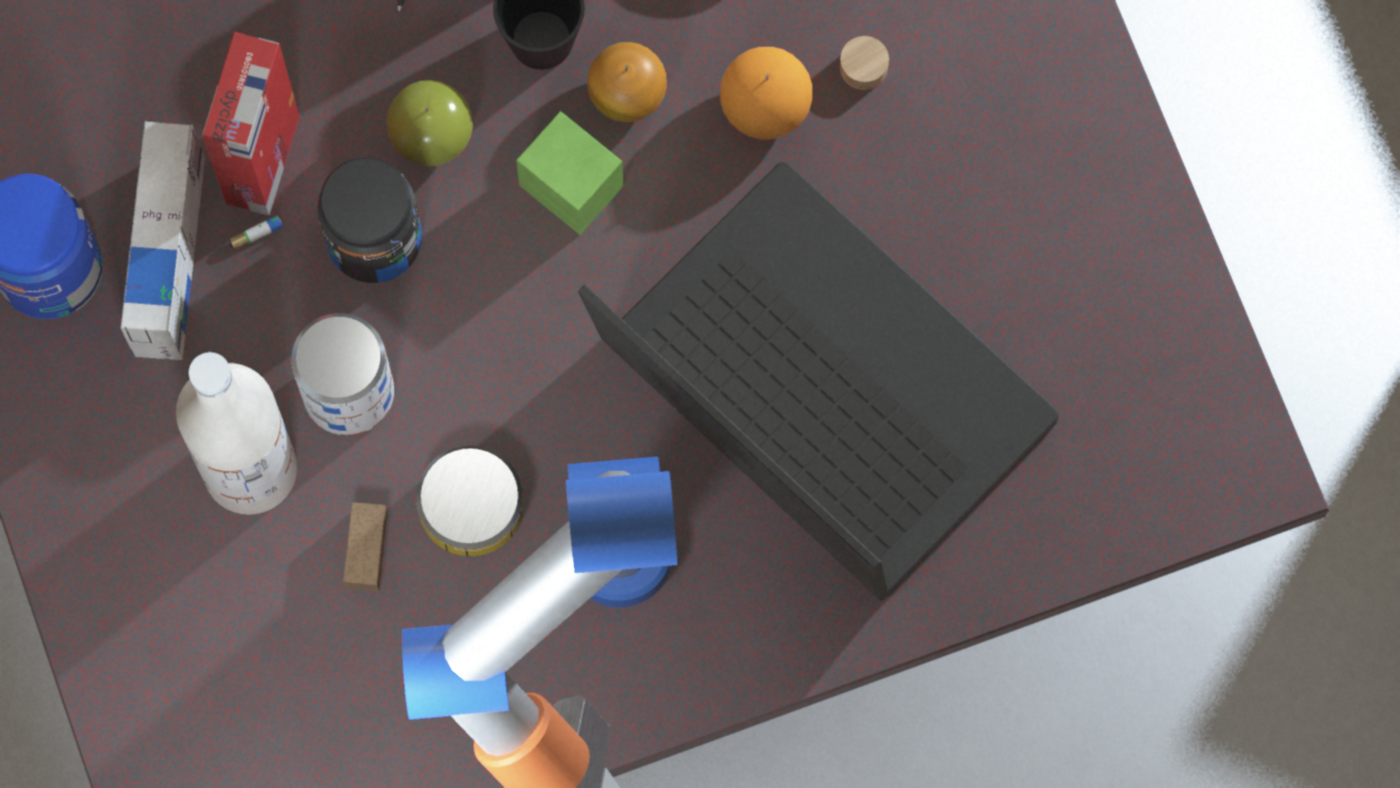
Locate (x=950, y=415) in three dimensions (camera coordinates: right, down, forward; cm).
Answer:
(20.2, 1.7, 334.9)

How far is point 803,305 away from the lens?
3.37m

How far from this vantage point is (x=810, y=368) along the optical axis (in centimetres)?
335.8

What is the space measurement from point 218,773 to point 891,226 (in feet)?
2.31

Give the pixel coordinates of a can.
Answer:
(343, 374)

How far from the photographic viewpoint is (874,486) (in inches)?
131.22

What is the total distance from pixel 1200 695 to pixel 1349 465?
0.28 m

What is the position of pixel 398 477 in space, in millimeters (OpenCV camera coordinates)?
(-243, 67, 3346)

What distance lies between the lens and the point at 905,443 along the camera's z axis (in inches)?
131.58

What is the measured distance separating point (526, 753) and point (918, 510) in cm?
55.5

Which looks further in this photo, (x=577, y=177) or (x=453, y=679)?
(x=577, y=177)

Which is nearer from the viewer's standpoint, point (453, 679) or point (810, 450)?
point (453, 679)

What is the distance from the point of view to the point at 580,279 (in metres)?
3.39

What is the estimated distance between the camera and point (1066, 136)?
134.74 inches

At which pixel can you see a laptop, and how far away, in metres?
(830,378), 3.357 metres

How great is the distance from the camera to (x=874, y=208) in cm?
340.6

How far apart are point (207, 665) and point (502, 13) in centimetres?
58.2

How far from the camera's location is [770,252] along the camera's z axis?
11.100 feet
